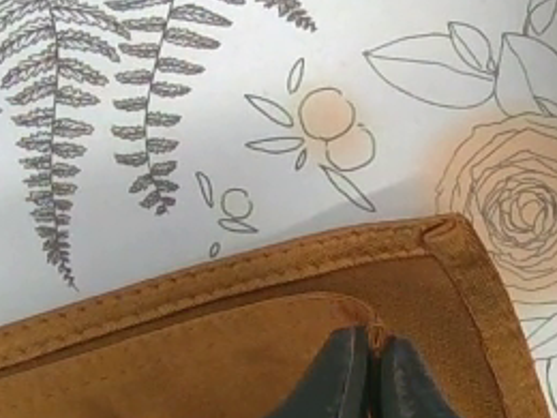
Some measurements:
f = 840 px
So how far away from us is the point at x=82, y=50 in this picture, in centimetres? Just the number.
16.7
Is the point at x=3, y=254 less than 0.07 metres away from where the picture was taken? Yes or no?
No.
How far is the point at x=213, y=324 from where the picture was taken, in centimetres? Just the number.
16.3
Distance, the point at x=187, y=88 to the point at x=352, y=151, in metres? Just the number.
0.034
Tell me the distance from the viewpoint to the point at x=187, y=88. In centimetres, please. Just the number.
16.6
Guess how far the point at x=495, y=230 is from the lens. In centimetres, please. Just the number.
16.2
